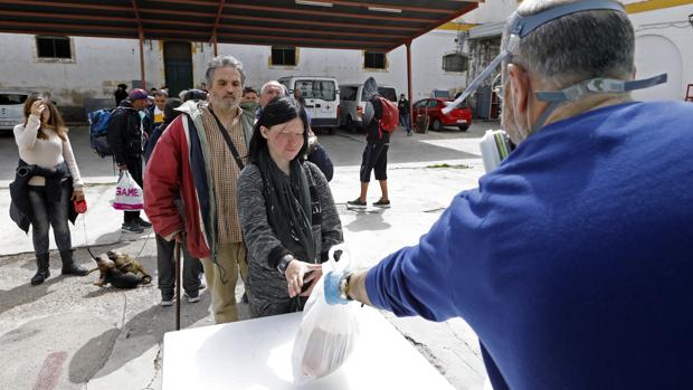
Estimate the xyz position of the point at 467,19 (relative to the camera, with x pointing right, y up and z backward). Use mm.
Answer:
(5656, 8185, -21625)

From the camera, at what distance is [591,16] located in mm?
802

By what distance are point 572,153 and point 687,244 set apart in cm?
19

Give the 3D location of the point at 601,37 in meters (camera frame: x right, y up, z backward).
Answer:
(0.44, 0.27, -0.80)

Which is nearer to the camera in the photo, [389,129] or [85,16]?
[389,129]

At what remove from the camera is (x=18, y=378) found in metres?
2.73

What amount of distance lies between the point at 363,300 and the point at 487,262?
61cm

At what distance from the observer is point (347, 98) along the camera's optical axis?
53.2 ft

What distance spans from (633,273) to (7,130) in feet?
54.7

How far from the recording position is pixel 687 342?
1.98 feet

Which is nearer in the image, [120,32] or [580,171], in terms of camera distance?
[580,171]

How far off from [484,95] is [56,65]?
55.9 ft

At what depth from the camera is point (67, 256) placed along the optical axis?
4230mm

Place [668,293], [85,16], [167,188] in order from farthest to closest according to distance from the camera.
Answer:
[85,16], [167,188], [668,293]

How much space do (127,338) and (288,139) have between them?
2160 mm

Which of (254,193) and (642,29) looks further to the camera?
(642,29)

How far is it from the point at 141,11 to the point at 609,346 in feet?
44.0

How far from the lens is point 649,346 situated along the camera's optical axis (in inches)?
24.1

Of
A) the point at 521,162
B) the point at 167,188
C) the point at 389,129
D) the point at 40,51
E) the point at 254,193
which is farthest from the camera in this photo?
the point at 40,51

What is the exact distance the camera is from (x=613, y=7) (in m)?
0.82

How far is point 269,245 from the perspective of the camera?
1835 mm

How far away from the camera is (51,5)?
1087 cm

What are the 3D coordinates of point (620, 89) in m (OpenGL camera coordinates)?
(0.47, 0.18, -0.80)
